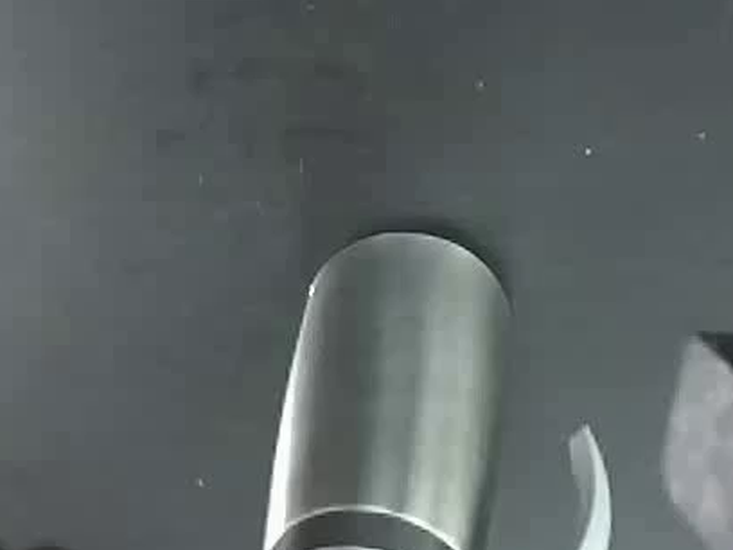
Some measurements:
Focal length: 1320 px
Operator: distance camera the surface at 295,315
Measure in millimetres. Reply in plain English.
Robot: The range from the camera to the surface at 295,315 is 681 millimetres.
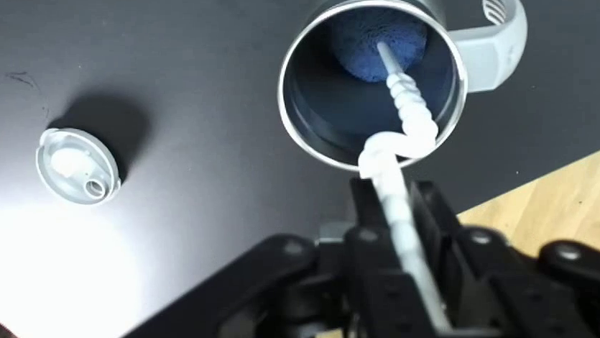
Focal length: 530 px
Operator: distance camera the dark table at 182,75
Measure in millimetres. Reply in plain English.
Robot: The range from the camera to the dark table at 182,75 is 495 millimetres.
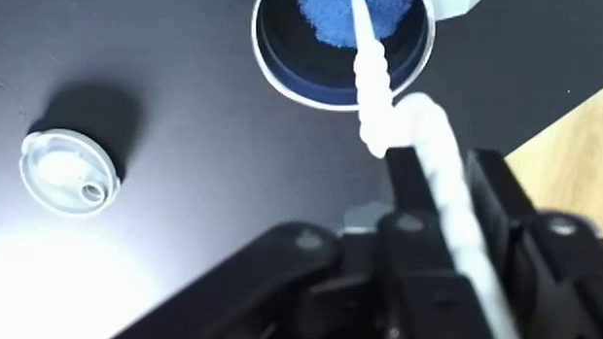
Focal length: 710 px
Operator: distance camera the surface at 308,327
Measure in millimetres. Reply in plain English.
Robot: The range from the camera to the surface at 308,327 is 122 millimetres.
